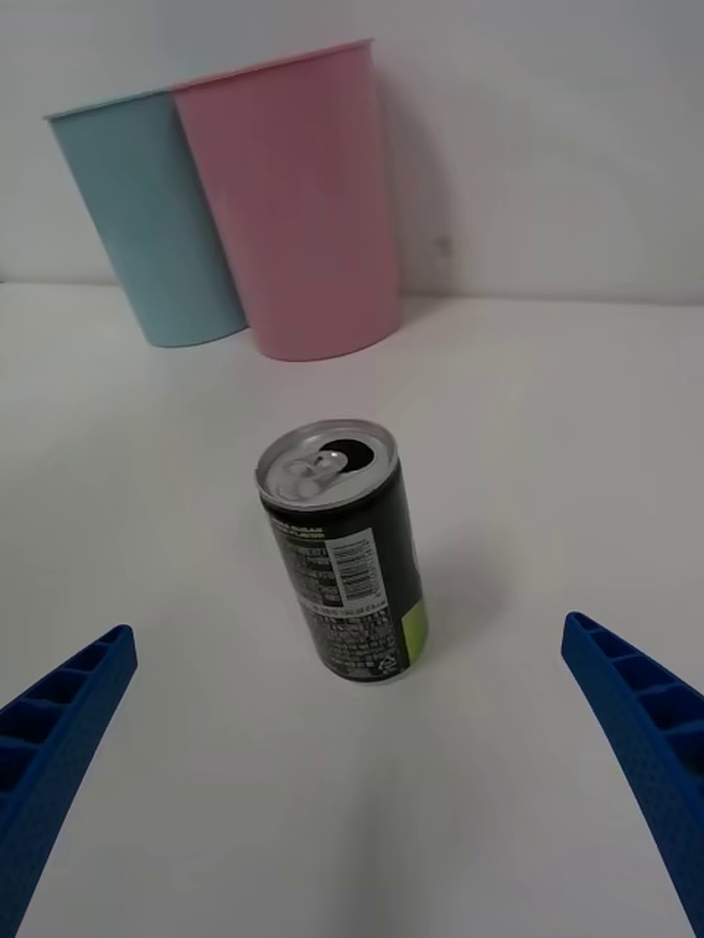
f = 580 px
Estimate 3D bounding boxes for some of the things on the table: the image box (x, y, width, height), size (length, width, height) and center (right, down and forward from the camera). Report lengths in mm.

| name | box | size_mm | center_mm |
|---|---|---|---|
| black soda can | [255, 419, 172, 264] | [50, 49, 101] | [0, 38, 236] |

